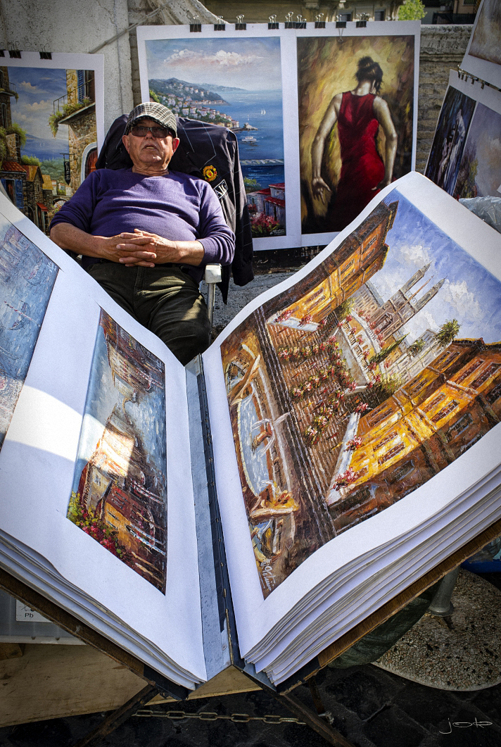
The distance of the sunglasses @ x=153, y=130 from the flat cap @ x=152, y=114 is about 0.05m.
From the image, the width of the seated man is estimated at 0.53m.
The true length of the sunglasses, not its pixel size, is 0.14m.
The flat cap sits 2.38m from the camera.
